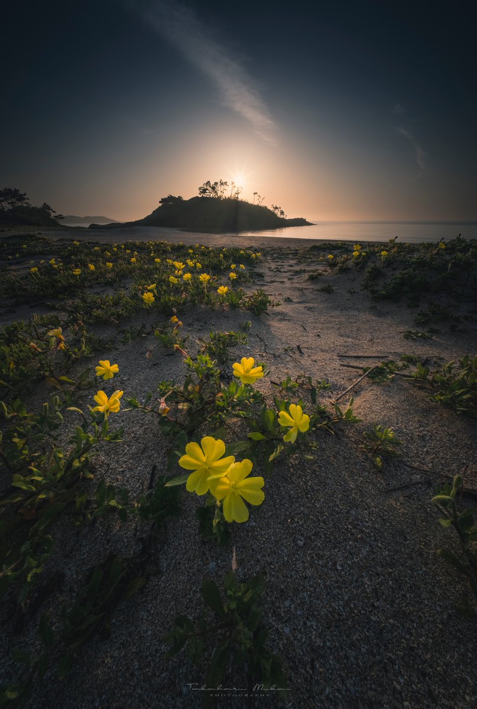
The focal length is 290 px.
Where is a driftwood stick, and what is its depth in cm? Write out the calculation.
Pixel: (374, 368)
Edge pixels: (339, 364), (412, 377)
Size in the image = sqrt((412 - 339)^2 + (377 - 364)^2) = 74 px
Real size: about 16.8 cm
Depth = focal length * real size / size in the image = 290 * 16.8 / 74 = 65.8 cm
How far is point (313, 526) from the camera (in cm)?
34.1
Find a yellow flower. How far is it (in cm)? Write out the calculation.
Pixel: (237, 490)
Edge pixels: (233, 521), (242, 460)
Size in the image = sqrt((242 - 233)^2 + (521 - 460)^2) = 62 px
Real size: about 6.0 cm
Depth = focal length * real size / size in the image = 290 * 6.0 / 62 = 28.1 cm
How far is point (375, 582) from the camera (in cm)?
29.6
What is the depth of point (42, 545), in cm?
31.5
